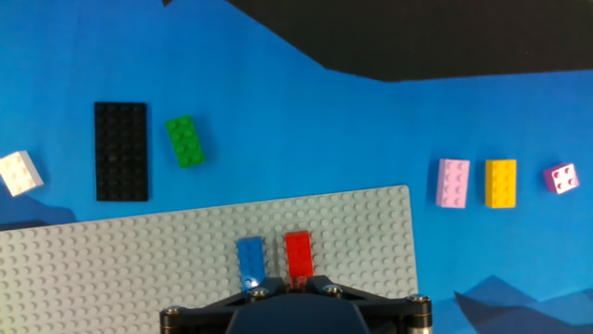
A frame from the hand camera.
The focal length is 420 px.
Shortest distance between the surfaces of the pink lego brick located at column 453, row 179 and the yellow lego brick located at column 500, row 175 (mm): 15 mm
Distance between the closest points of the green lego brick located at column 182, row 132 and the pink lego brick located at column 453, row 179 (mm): 156 mm
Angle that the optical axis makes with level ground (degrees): 85 degrees
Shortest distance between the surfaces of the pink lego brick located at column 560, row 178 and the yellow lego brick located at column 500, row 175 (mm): 24 mm
